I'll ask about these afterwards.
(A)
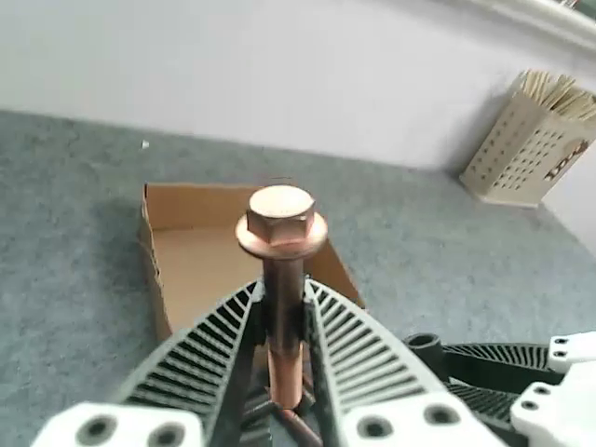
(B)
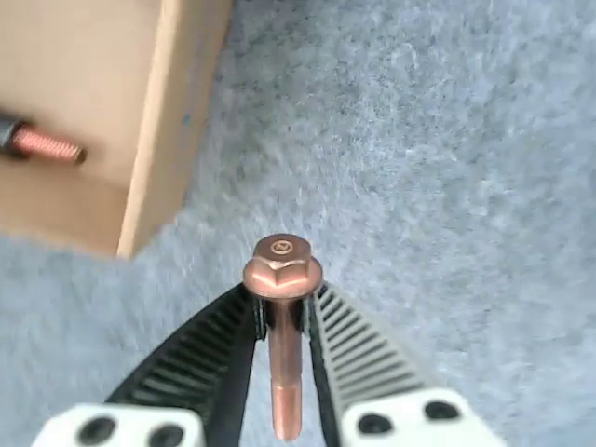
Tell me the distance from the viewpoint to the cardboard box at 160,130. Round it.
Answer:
about 5in
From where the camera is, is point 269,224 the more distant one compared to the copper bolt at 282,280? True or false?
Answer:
true
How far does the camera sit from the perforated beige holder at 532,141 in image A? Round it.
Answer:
about 24in
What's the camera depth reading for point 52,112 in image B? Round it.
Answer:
about 7in
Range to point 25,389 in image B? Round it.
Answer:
about 9in
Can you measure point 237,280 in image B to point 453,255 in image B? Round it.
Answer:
about 4in
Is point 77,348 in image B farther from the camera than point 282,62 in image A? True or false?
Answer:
false
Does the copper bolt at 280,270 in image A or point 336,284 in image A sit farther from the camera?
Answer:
point 336,284 in image A
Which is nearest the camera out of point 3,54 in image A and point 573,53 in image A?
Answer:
point 3,54 in image A
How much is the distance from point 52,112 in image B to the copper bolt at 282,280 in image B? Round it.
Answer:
about 5in
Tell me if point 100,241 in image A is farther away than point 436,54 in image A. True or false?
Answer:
false
